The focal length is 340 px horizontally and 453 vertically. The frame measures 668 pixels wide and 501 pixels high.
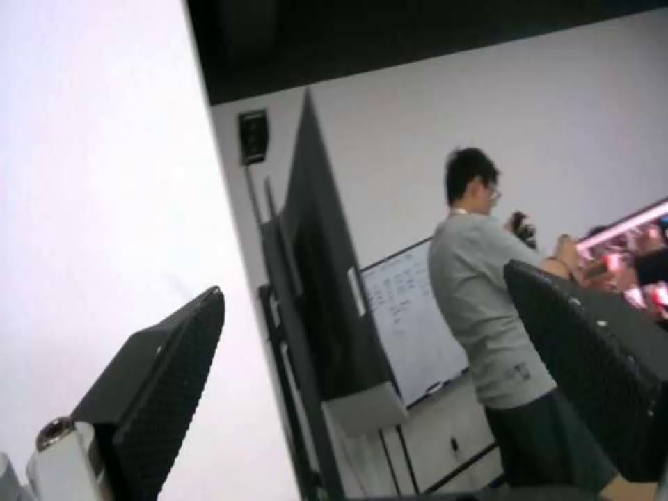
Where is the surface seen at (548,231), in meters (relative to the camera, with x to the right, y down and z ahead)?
(2.346, -0.183, 3.677)

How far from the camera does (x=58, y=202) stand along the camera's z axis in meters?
0.676

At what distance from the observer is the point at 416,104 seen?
3826 mm

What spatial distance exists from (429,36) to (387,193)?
1.764 meters

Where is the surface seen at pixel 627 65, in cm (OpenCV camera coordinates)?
(396.7, -191.8, 454.9)

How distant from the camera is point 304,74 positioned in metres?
3.433

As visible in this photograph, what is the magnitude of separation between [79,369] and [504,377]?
47.89 inches

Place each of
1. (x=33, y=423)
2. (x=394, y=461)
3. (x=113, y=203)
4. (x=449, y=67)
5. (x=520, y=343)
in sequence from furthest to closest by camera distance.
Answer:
(x=449, y=67), (x=394, y=461), (x=520, y=343), (x=113, y=203), (x=33, y=423)

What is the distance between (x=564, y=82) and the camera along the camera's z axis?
4.311 m

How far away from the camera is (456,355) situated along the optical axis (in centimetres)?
282.9

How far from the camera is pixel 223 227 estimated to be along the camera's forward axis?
748 mm

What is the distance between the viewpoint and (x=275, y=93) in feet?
11.034

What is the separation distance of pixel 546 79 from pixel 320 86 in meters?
2.951

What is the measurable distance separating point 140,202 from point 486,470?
10.078 feet

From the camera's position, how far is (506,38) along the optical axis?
4.408m

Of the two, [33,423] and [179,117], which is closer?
[33,423]

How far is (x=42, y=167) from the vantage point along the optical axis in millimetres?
685

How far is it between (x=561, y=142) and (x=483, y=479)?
121.88 inches

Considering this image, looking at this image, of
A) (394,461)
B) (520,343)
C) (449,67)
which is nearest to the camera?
(520,343)

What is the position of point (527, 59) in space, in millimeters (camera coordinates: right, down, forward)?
(2497, -1881, 4328)

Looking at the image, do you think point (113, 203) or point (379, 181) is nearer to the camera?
point (113, 203)

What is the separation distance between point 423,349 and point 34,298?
257.5 centimetres

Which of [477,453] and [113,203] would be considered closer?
[113,203]
